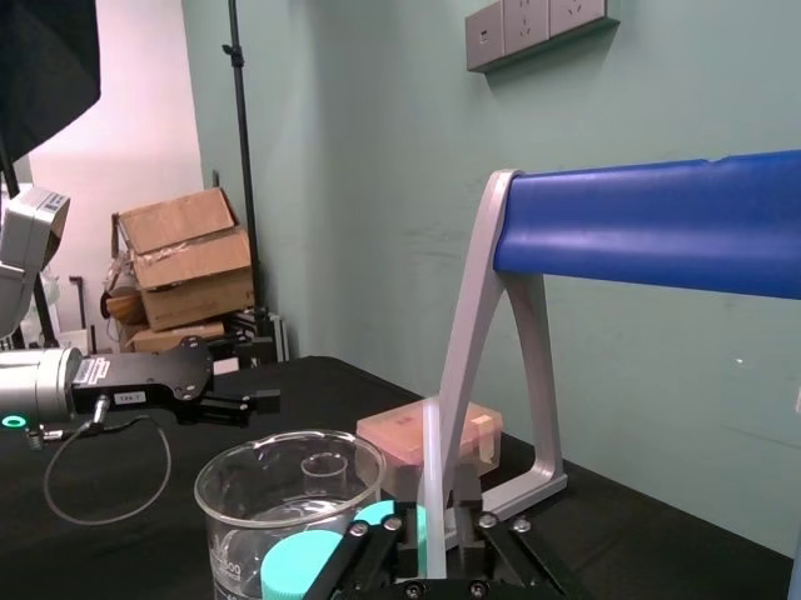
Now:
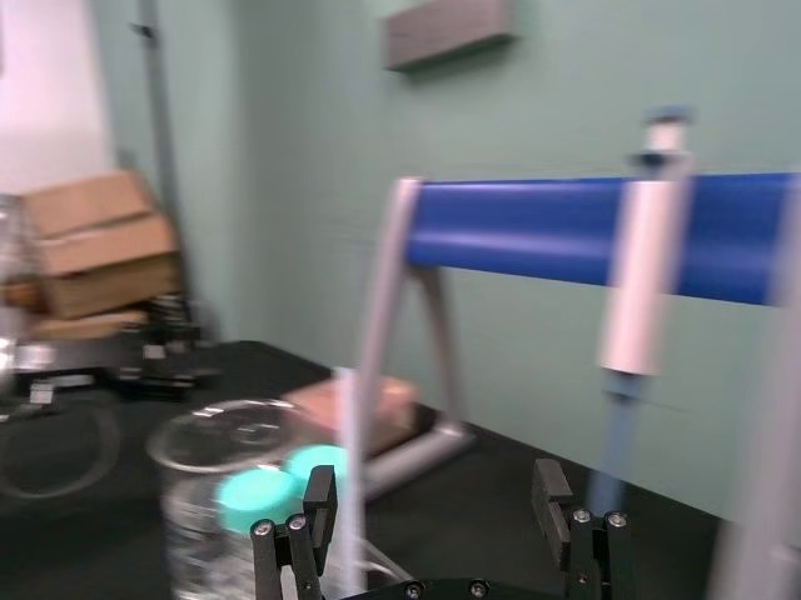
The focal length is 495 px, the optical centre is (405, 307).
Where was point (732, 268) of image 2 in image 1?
out of view
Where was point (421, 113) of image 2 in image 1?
[505, 114]
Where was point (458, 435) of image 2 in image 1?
[550, 474]
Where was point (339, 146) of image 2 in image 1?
[417, 155]
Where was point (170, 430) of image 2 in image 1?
[220, 464]
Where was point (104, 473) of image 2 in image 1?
[165, 496]
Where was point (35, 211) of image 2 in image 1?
[132, 229]
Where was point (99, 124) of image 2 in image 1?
[192, 147]
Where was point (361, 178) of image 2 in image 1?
[439, 187]
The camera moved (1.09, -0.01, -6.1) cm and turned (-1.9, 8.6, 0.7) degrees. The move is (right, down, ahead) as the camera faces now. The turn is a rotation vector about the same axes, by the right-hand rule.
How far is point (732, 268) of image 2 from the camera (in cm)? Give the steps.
Same point in image 1: out of view, so can't triangulate
Estimated depth ≈ 25.4 cm
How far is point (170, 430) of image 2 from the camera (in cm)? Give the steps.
Same point in image 1: (220, 464)
Lens distortion: small
With the camera's turn undone = (220, 464) rotated by (1.9, -8.6, -0.7) degrees = (134, 459)
Parallax in x = 134 − 170 = -36 px
Pixels from centre = 134 − 405 = -271 px
Depth = (focal length × move right − pixels from centre × move ahead) ÷ parallax = (495 × 1.09 − (-271) × (-6.1)) ÷ (-36) = (539.55 − 1653.1) ÷ (-36) = -1113.55 ÷ (-36) = 30.9 cm
